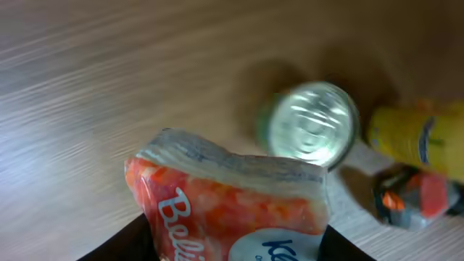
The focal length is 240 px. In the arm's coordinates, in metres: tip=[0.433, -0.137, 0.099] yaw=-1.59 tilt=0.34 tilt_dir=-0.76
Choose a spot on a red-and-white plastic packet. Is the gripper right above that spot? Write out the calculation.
Red-and-white plastic packet: at (232, 203)
Spot straight below the gripper: (200, 147)
Offset right in the image ~ -0.005 m (measured in the arm's xy plane; from this camera angle, the point appears right of the landing spot)
Offset up in the image ~ 0.020 m (measured in the arm's xy plane; from this camera angle, the point appears below the landing spot)
Image right, in the arm's axes = (cos(yaw), sin(yaw)) = (cos(-1.59), sin(-1.59)) = (-0.019, -1.000)
Image up, in the arm's axes = (-sin(yaw), cos(yaw)) = (1.000, -0.019)
Move = offset right * image right + offset up * image up = -0.005 * (-0.019, -1.000) + 0.020 * (1.000, -0.019) = (0.020, 0.005) m
Target = tip + move = (0.433, -0.137) + (0.020, 0.005) = (0.453, -0.132) m
Length of the move = sqrt(0.020**2 + 0.005**2) = 0.021 m
Lined up (within 0.02 m)? 0.021 >= 0.02, so no
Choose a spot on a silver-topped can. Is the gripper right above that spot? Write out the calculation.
Silver-topped can: at (312, 125)
Spot straight below the gripper: (200, 147)
Offset right in the image ~ 0.085 m
Offset up in the image ~ 0.022 m
Image right, in the arm's axes = (cos(yaw), sin(yaw)) = (cos(-1.59), sin(-1.59)) = (-0.019, -1.000)
Image up, in the arm's axes = (-sin(yaw), cos(yaw)) = (1.000, -0.019)
Move = offset right * image right + offset up * image up = 0.085 * (-0.019, -1.000) + 0.022 * (1.000, -0.019) = (0.020, -0.085) m
Target = tip + move = (0.433, -0.137) + (0.020, -0.085) = (0.453, -0.222) m
Length of the move = sqrt(0.020**2 + (-0.085)**2) = 0.087 m
Lined up (within 0.02 m)? 0.087 >= 0.02, so no
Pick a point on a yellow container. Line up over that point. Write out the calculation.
Yellow container: at (420, 138)
Spot straight below the gripper: (200, 147)
Offset right in the image ~ 0.155 m
Offset up in the image ~ 0.015 m
Image right, in the arm's axes = (cos(yaw), sin(yaw)) = (cos(-1.59), sin(-1.59)) = (-0.019, -1.000)
Image up, in the arm's axes = (-sin(yaw), cos(yaw)) = (1.000, -0.019)
Move = offset right * image right + offset up * image up = 0.155 * (-0.019, -1.000) + 0.015 * (1.000, -0.019) = (0.012, -0.155) m
Target = tip + move = (0.433, -0.137) + (0.012, -0.155) = (0.445, -0.292) m
Length of the move = sqrt(0.012**2 + (-0.155)**2) = 0.155 m
Already lined up (within 0.02 m)? 0.155 >= 0.02, so no
